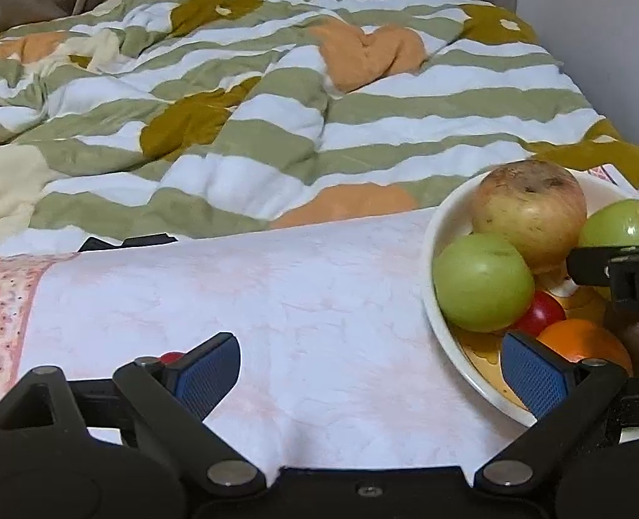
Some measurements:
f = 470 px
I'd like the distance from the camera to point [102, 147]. 64.6 centimetres.
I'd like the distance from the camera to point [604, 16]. 77.6 centimetres.
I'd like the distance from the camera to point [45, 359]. 25.5 centimetres.
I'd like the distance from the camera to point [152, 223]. 51.4 centimetres.
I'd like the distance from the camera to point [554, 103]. 69.7 centimetres.
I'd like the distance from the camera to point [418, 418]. 23.2 centimetres.
